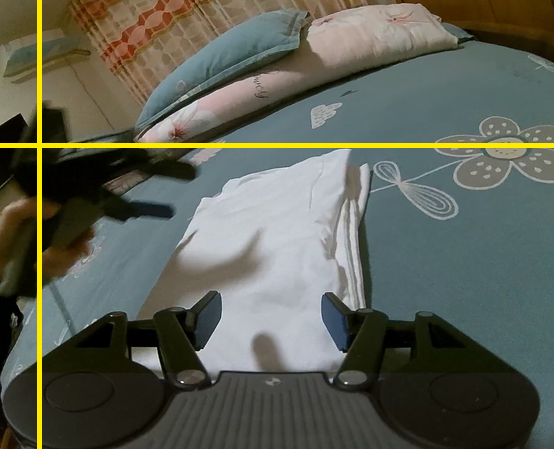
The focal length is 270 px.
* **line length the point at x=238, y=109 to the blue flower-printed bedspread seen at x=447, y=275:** 29.2 in
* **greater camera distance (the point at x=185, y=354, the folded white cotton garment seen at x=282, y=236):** the folded white cotton garment seen at x=282, y=236
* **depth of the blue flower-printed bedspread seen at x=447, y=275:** 5.8 in
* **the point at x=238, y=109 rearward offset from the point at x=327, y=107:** 8.9 in
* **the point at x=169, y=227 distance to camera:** 17.9 in
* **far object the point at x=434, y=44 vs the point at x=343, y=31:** the point at x=343, y=31
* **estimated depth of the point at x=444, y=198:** 7.7 in
